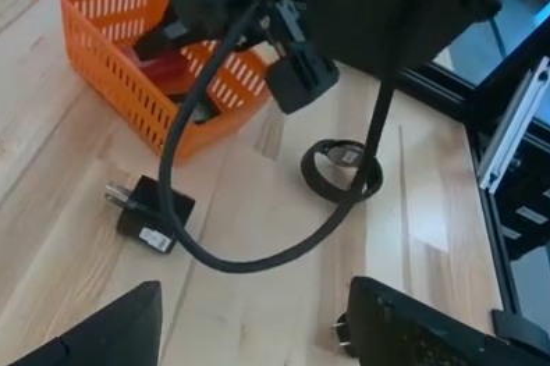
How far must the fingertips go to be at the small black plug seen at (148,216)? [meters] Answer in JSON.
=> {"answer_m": 0.172}
